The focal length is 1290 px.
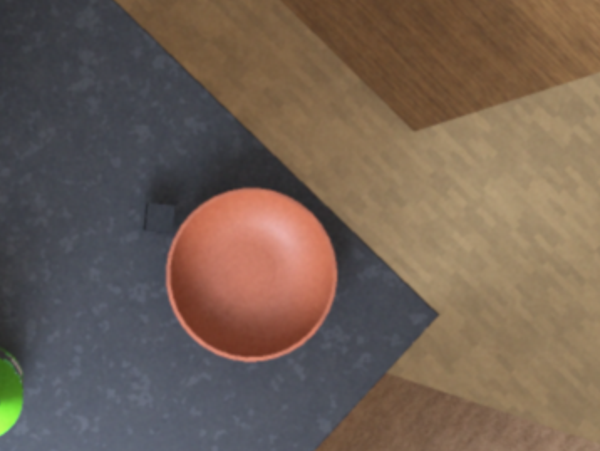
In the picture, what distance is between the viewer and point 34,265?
3.591 ft

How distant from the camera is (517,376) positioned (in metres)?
2.143

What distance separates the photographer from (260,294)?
1.130 meters

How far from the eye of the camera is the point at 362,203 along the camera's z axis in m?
2.097

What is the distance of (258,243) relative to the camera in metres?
1.131

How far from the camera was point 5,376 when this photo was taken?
0.965m

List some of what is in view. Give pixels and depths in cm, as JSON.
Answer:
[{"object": "bowl", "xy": [252, 274], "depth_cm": 112.9}, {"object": "block", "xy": [158, 218], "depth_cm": 109.4}]

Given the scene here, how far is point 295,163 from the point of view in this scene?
2076 mm
